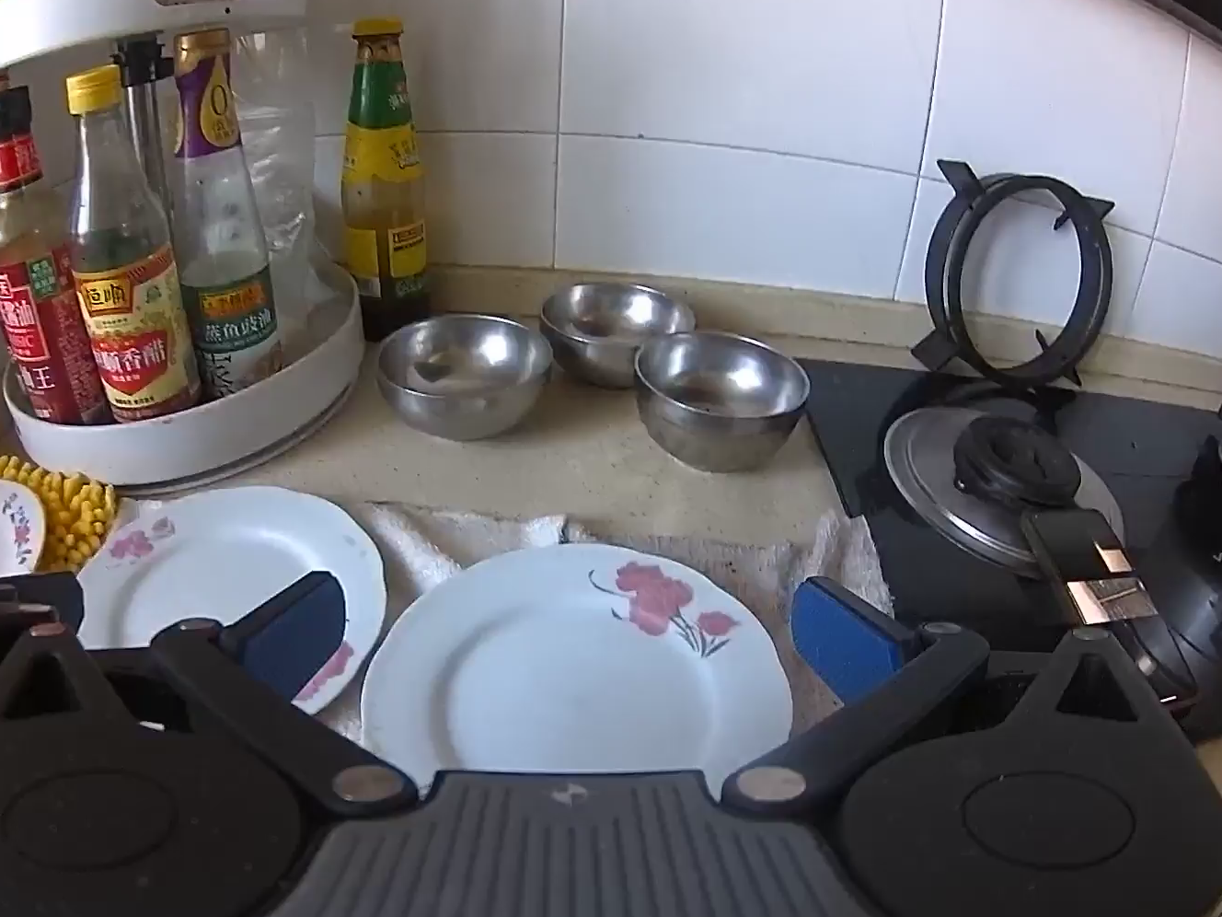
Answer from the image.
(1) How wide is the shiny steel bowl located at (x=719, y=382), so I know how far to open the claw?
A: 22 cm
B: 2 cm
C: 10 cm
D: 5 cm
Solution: C
